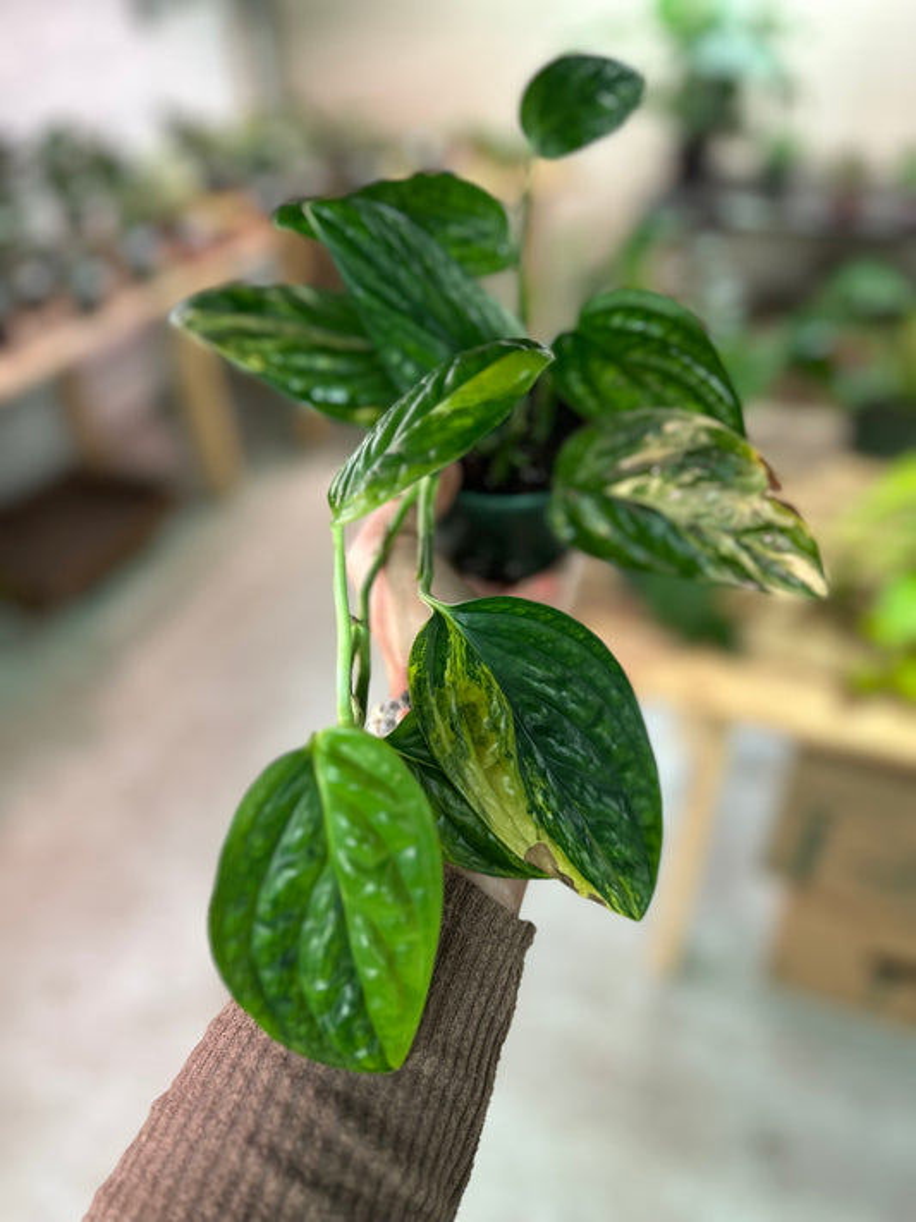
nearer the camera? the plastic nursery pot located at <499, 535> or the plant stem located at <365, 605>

the plant stem

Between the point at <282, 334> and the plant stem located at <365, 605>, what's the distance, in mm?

180 millimeters

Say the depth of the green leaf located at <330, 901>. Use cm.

49.8 centimeters

